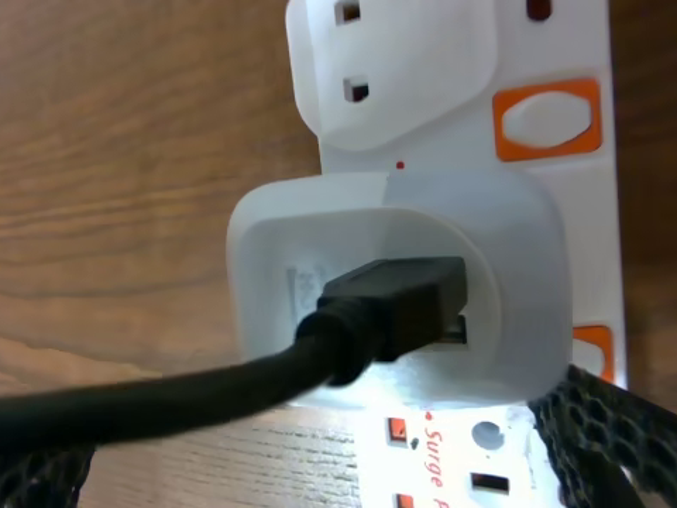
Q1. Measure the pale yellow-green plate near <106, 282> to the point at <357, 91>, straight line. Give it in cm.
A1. I can't answer that: there isn't a pale yellow-green plate in the photo.

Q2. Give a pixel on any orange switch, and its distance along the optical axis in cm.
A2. <547, 116>, 10.2 cm

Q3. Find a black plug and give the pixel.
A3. <394, 306>

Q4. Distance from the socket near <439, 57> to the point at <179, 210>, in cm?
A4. 11.0 cm

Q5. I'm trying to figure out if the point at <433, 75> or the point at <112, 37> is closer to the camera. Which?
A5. the point at <433, 75>

